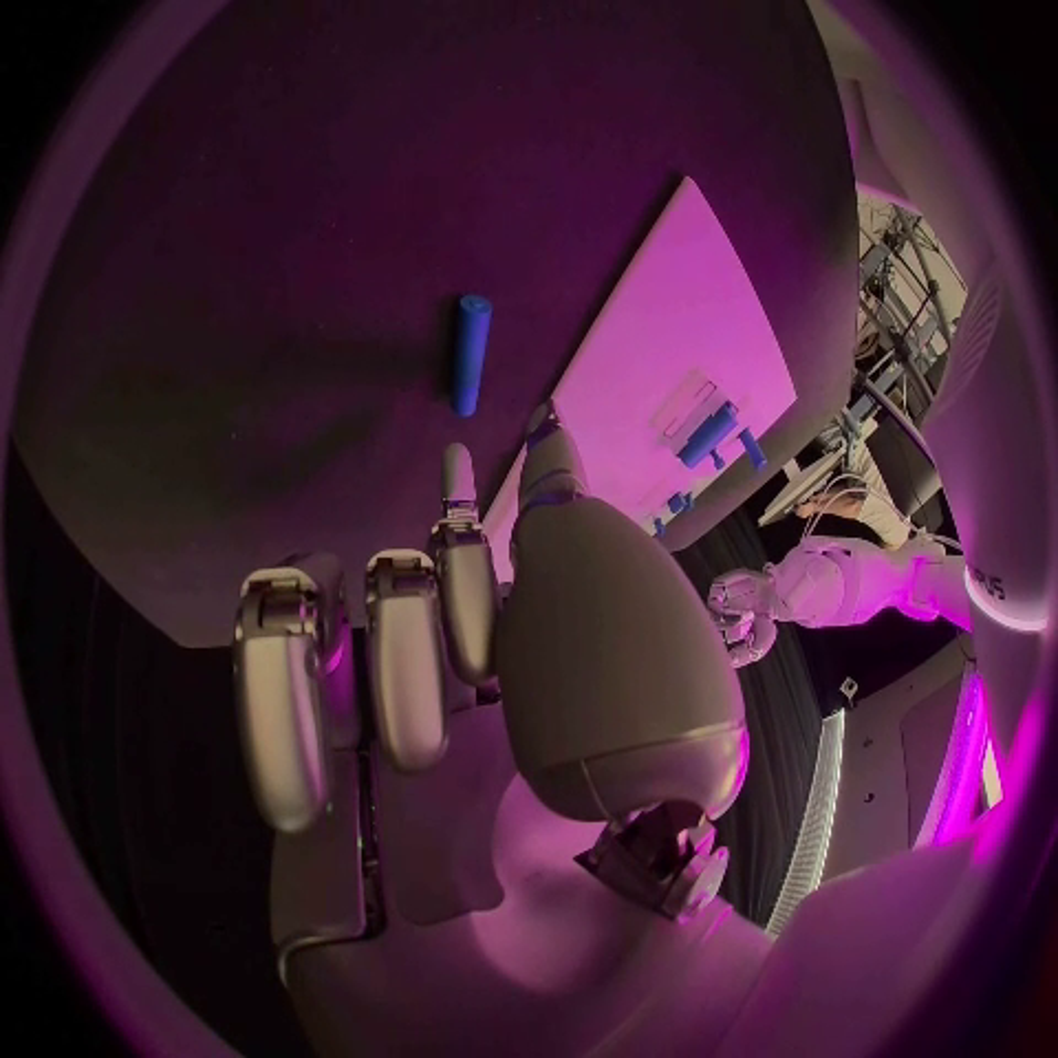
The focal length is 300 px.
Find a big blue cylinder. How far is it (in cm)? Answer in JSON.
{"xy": [474, 314], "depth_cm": 10.9}
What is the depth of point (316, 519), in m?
0.179
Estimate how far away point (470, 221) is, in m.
0.092
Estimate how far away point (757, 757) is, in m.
1.119
